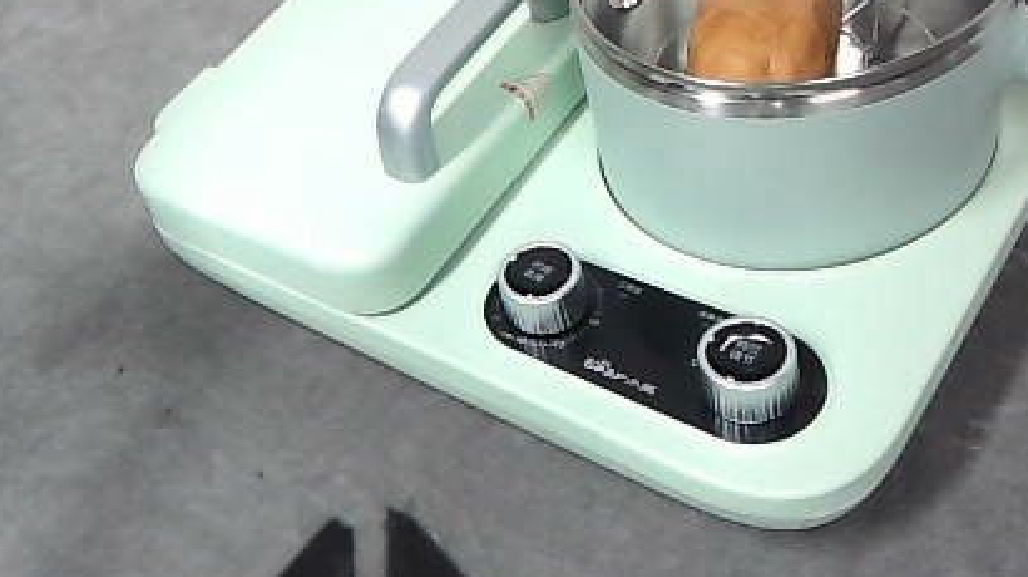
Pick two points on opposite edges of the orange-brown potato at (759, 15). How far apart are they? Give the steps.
Real size: about 4.9 cm
Edge pixels: (695, 19), (838, 11)
Apparent size = sqrt((838 - 695)^2 + (19 - 11)^2) = 143 px
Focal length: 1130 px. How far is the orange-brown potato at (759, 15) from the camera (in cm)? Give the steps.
Distance = focal length * real size / apparent size = 1130 * 4.9 / 143 = 38.7 cm
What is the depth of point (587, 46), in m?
0.415
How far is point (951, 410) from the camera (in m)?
0.436
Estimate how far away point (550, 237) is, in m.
0.476
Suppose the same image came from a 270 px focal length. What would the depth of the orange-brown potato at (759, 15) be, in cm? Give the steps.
Distance = focal length * real size / apparent size = 270 * 4.9 / 143 = 9.3 cm
